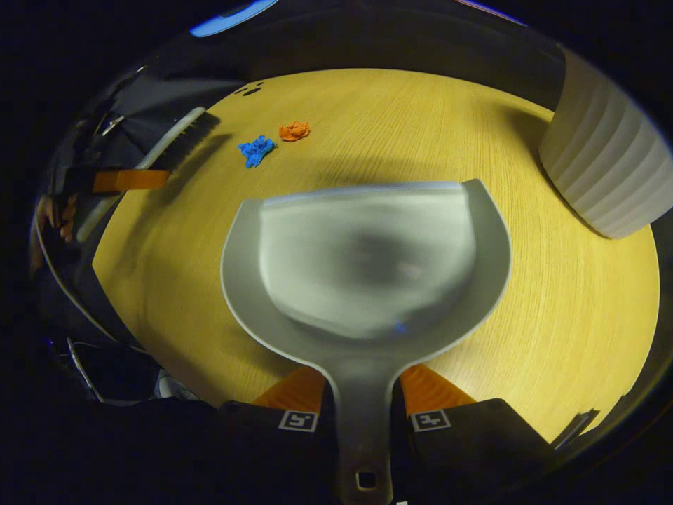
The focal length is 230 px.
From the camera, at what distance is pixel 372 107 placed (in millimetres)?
259

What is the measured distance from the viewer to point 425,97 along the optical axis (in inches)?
9.96

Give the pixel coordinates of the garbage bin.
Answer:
[613,168]

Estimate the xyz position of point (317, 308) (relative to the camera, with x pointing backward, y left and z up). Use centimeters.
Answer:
(-16.6, 1.5, -4.9)

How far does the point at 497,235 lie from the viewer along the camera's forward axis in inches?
5.00

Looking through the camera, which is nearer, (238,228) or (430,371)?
(430,371)

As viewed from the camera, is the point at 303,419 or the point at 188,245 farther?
the point at 188,245

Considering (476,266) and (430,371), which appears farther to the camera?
(476,266)

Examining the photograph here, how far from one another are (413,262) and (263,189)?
0.177m

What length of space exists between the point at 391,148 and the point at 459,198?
0.104 meters

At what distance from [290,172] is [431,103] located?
0.807 feet

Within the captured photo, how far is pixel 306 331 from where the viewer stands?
6.21 inches

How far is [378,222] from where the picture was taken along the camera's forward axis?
7.00 inches

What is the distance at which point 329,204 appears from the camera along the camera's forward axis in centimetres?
18.9

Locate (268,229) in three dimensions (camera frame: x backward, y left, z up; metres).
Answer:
(-0.195, 0.061, 0.024)

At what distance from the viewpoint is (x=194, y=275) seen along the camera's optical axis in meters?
0.206

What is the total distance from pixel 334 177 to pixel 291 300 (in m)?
0.139

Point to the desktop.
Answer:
[564,315]

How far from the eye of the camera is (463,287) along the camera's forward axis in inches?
5.63

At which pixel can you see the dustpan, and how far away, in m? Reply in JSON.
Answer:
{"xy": [368, 259], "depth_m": 0.171}
